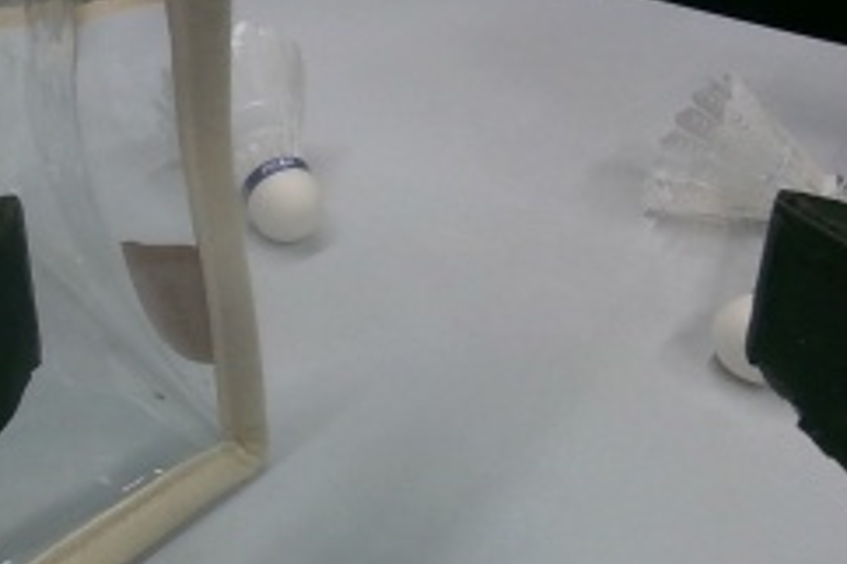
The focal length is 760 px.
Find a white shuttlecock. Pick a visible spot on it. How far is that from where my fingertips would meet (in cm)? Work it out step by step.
Where the fingertips would meet: pixel (380, 225), depth ≈ 11.4 cm
White shuttlecock: pixel (729, 159), depth ≈ 28.5 cm
Ahead = object depth - fingertip depth = 28.5 - 11.4 = 17.1 cm
Right of the fingertips ≈ 14.6 cm
Down from the fingertips ≈ -1.4 cm
Total distance = sqrt(ahead^2 + right^2 + down^2) = sqrt(17.1^2 + 14.6^2 + (-1.4)^2) = 22.5 cm
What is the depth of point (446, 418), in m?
0.202
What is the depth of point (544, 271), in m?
0.269
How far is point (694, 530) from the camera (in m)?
0.178
